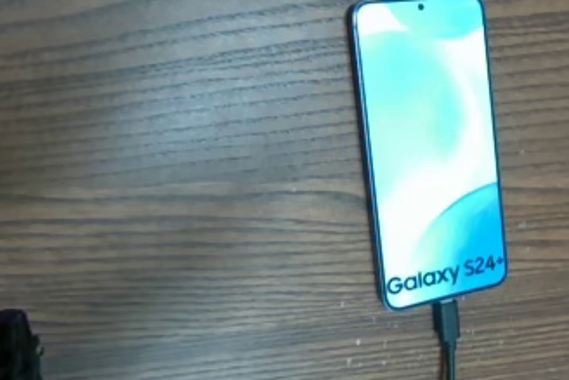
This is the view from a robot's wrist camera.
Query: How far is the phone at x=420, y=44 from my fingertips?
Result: 212mm
